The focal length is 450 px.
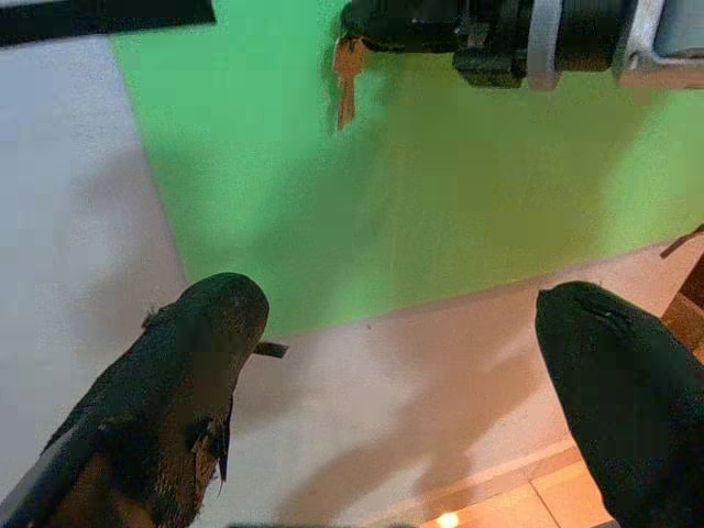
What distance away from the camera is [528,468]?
84.0 cm

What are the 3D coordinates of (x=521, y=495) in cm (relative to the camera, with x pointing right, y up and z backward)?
(30.3, -43.1, -82.2)

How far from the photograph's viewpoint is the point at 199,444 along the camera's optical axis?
0.070m

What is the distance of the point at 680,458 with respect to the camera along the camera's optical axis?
0.061 m

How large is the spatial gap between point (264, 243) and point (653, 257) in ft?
1.567

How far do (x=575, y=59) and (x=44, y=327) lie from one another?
0.366 meters

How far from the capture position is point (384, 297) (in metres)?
0.419

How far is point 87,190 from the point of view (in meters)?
0.270

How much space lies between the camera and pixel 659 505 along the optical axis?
0.063 metres

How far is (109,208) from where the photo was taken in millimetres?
281

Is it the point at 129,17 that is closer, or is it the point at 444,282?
the point at 129,17

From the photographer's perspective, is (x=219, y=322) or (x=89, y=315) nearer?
(x=219, y=322)

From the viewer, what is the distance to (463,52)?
200 millimetres

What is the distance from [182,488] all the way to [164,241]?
0.885 feet

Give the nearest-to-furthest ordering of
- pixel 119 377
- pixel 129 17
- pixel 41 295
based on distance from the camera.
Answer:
1. pixel 119 377
2. pixel 129 17
3. pixel 41 295

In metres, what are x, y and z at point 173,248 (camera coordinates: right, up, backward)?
(-0.130, 0.010, -0.314)

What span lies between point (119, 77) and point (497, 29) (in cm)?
19.3

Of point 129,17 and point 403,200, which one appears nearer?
point 129,17

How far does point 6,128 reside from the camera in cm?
23.5

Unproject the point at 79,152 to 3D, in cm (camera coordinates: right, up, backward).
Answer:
(-16.0, 6.3, -25.5)

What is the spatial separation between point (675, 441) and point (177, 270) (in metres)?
0.319

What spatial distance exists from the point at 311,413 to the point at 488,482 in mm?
501

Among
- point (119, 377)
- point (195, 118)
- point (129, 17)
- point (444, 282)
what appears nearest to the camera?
point (119, 377)
